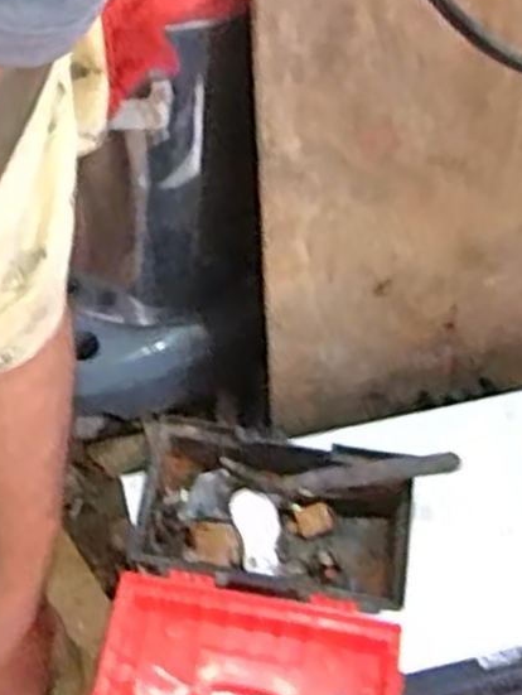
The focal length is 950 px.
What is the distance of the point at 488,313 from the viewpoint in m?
0.89

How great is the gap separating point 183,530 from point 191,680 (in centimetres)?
11.5

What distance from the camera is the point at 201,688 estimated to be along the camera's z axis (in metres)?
0.66

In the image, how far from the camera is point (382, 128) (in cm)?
75.3

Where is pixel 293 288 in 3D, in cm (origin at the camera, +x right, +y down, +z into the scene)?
(2.5, -4.8, 80.7)

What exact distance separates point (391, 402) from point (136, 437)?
249 mm

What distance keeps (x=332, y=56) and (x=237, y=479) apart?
1.050 ft

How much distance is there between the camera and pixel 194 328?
3.054ft

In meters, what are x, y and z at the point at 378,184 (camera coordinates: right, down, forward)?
(0.090, -0.126, 0.778)

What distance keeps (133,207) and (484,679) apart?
1.644ft

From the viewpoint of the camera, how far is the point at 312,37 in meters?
0.70

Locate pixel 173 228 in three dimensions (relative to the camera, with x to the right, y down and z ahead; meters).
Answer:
(-0.086, -0.112, 0.918)

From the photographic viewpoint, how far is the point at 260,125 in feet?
2.38

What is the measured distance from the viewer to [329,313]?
83.4 cm

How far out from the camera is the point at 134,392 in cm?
94.6

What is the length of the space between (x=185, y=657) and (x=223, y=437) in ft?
0.56

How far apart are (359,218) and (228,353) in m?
0.20

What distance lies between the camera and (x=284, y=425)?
0.88 meters
